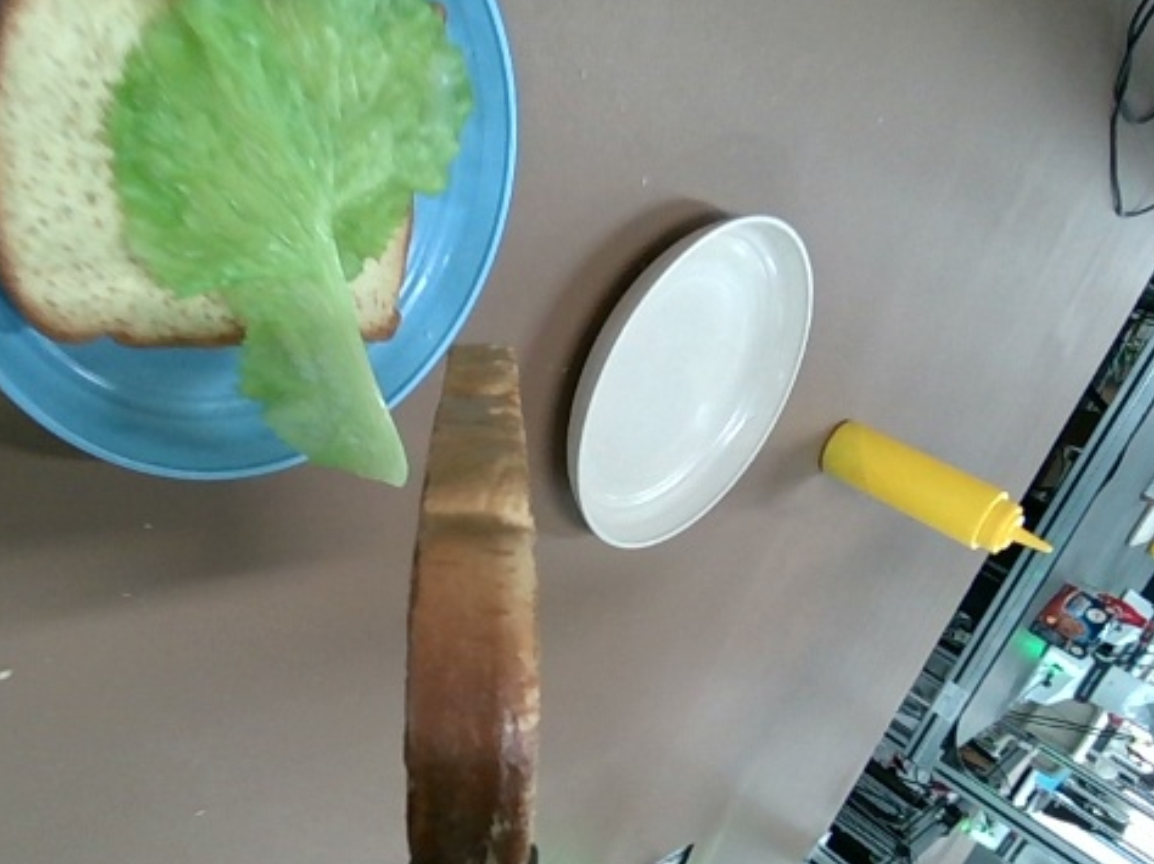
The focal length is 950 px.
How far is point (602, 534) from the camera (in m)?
0.533
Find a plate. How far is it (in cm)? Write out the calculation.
Position in the image: (699, 349)
Endpoints: (599, 537), (775, 220)
Apparent span = sqrt((775 - 599)^2 + (537 - 220)^2) = 363 px
Real span ≈ 19.8 cm
Depth = focal length * real span / apparent span = 950 * 19.8 / 363 = 51.8 cm
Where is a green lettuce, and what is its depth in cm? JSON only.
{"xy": [293, 98], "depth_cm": 26.8}
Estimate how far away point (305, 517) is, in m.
0.407
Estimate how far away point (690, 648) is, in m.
0.779
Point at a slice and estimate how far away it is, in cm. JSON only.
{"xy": [71, 13], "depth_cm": 23.5}
